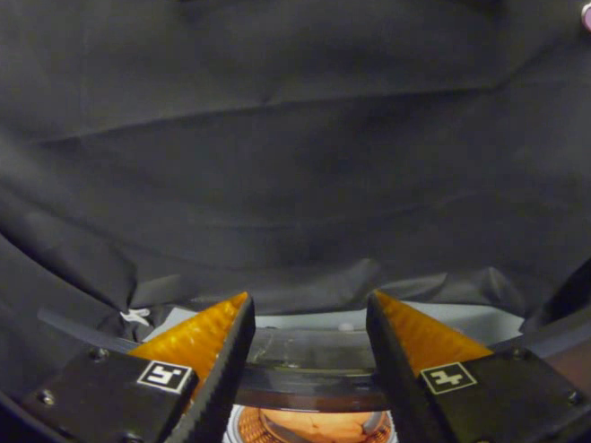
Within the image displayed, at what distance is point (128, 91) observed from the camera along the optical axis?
28.5cm

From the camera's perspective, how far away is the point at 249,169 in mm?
426

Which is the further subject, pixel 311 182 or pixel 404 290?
pixel 404 290

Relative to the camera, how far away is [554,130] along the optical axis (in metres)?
0.33

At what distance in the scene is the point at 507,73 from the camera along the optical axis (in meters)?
0.25

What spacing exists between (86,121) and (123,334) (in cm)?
114.0

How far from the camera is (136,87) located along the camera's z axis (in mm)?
282

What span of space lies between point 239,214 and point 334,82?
1.106 ft

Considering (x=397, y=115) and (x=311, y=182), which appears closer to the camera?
(x=397, y=115)

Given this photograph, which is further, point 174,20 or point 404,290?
point 404,290

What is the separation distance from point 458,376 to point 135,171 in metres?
0.50

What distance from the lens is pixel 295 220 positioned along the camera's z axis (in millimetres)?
555

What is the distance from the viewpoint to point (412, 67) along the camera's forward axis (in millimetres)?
262

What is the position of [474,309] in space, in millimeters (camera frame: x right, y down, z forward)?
(612, 384, 829)

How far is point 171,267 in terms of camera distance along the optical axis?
805mm

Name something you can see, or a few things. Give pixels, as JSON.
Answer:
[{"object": "washing machine", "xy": [309, 347]}, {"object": "open drum", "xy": [309, 441]}]

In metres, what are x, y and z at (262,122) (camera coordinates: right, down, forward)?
(-0.044, -0.142, 0.343)

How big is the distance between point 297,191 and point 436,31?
1.134 feet
